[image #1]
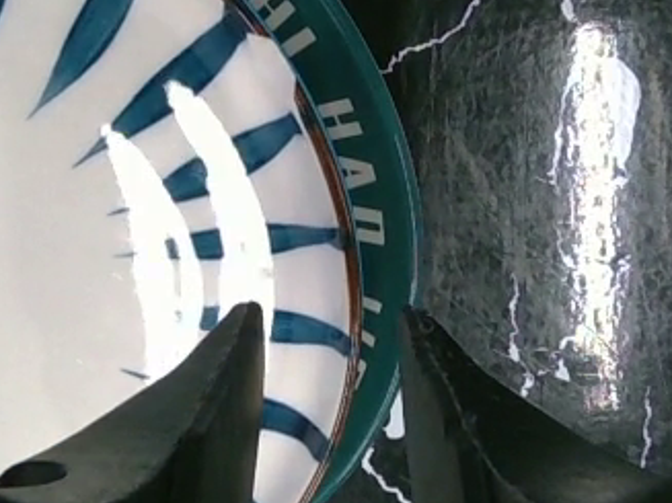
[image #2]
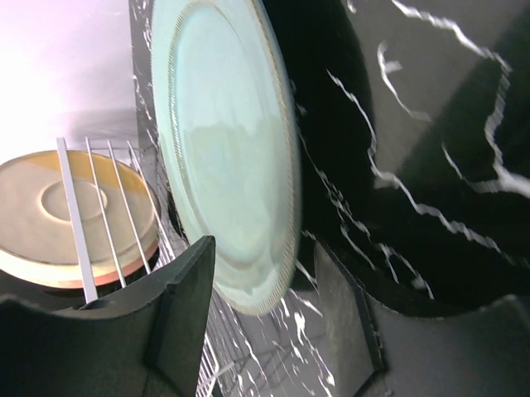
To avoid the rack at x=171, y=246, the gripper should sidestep right.
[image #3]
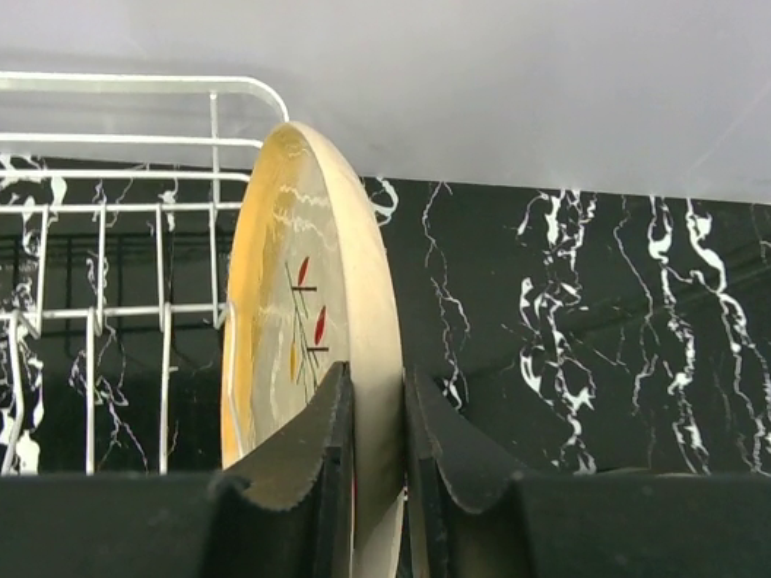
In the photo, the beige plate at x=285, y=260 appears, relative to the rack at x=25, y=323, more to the right.
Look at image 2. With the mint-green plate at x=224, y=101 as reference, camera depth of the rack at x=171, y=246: farther.
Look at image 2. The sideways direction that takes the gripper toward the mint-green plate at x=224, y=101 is left.
